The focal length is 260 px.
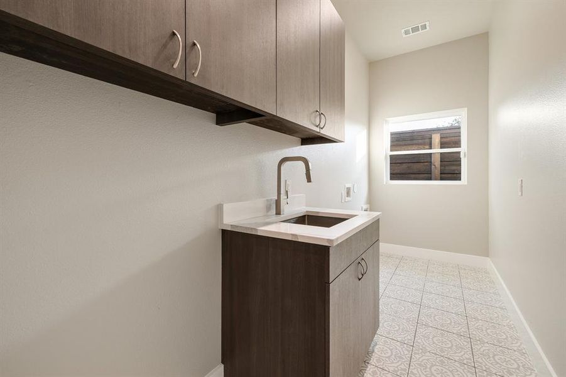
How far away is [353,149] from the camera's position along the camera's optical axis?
3229 millimetres

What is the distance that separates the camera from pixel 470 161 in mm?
3193

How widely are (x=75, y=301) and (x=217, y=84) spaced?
837mm

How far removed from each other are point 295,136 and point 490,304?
223 centimetres

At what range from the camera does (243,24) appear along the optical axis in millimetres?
949

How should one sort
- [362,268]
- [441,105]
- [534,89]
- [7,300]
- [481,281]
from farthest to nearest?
[441,105] > [481,281] > [534,89] > [362,268] > [7,300]

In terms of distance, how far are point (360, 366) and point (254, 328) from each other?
64cm

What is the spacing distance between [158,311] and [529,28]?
278 centimetres

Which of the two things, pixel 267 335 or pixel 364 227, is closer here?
pixel 267 335

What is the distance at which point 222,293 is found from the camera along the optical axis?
133cm

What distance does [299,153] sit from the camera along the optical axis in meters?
2.01

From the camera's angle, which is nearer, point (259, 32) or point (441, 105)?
point (259, 32)

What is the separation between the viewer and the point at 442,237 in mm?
3359

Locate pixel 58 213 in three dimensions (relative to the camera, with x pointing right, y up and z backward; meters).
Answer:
(-0.69, -0.08, -0.78)

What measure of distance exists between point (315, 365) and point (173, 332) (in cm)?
62

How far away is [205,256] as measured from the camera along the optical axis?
125 cm

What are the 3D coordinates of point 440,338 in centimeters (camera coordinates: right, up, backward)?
(108, -103, -175)

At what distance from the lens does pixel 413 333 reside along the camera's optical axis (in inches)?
71.0

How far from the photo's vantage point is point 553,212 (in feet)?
4.42

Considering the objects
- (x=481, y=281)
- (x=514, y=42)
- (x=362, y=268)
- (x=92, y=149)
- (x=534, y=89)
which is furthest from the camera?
(x=481, y=281)

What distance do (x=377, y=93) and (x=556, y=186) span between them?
281 cm

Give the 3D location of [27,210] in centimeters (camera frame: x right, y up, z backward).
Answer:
(-72, -6, -72)

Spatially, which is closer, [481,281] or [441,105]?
[481,281]
